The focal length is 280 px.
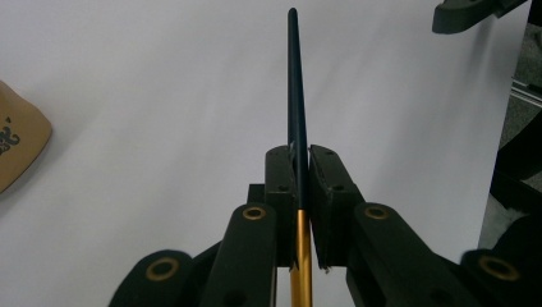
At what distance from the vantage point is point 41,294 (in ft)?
0.55

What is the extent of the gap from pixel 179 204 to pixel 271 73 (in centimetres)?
13.4

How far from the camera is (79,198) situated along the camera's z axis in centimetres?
19.2

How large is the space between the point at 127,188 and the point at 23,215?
0.223 feet

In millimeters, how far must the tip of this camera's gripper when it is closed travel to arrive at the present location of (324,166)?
34

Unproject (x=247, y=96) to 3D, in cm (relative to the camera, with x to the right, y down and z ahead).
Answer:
(-1.9, -4.7, 23.3)

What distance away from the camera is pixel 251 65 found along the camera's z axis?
0.25m

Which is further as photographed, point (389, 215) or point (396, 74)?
point (396, 74)

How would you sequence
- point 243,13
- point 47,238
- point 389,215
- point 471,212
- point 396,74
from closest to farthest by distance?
point 389,215 < point 47,238 < point 471,212 < point 396,74 < point 243,13

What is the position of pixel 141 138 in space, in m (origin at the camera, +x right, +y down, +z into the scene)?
(-0.099, -0.011, 0.213)

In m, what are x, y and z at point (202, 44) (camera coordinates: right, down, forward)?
(-0.062, -0.100, 0.253)

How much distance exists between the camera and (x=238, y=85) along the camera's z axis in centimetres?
23.7

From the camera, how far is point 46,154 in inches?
8.03

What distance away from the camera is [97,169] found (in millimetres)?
201

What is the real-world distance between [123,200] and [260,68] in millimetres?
153

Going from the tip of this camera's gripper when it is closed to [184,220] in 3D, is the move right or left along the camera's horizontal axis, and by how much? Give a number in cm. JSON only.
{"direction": "left", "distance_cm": 6.9}

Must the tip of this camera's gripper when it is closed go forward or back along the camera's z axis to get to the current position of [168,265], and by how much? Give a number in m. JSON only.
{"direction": "back", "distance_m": 0.057}

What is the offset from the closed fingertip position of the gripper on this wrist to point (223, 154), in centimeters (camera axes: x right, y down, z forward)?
(-4.6, -0.6, 9.8)

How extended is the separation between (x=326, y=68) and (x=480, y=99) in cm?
13.9

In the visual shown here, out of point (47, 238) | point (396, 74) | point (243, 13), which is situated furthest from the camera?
point (243, 13)

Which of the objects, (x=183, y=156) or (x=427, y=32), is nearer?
(x=183, y=156)

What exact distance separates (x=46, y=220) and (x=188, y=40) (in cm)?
18.2

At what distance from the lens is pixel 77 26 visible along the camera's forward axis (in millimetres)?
255

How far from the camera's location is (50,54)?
0.789ft

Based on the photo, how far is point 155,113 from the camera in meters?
0.22

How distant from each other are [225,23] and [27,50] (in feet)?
0.57

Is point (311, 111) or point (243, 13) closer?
point (311, 111)
